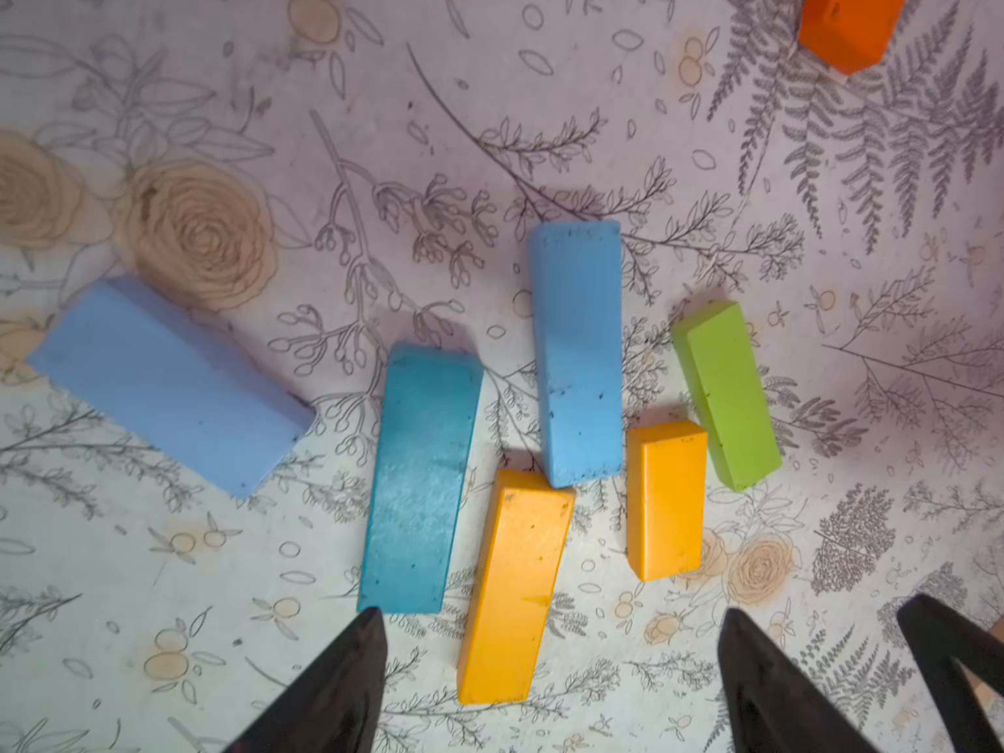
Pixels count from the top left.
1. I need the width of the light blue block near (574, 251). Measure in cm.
3 cm
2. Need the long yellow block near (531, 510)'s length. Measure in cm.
9 cm
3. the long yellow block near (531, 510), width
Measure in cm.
3 cm
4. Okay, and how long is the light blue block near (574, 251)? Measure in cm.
9 cm
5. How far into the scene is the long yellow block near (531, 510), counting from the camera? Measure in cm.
16 cm
